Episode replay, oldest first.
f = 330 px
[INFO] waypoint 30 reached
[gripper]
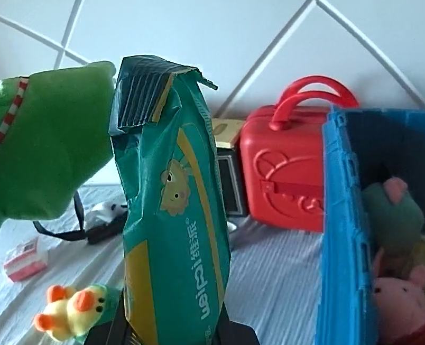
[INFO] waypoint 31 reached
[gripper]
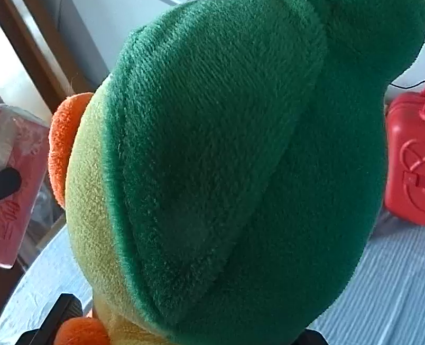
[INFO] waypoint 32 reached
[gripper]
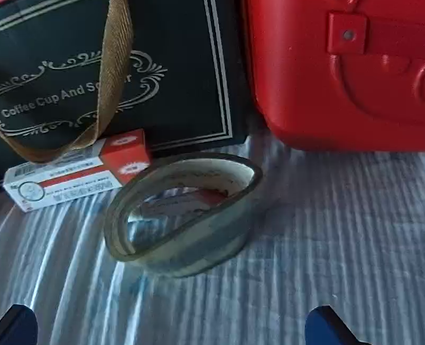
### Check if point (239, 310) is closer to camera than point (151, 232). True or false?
true

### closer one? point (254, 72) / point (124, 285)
I'd say point (124, 285).

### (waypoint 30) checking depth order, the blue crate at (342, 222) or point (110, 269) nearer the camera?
the blue crate at (342, 222)

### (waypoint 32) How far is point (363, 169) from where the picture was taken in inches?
Estimated at 10.7in.

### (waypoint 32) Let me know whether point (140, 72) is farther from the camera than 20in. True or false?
false

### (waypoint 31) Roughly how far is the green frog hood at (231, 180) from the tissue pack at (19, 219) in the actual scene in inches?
Somewhere around 8.6in.

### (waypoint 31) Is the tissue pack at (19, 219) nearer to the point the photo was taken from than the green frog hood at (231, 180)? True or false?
false

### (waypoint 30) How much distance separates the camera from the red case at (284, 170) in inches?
Somewhere near 23.0in.

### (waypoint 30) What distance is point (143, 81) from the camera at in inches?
Roughly 4.2in.

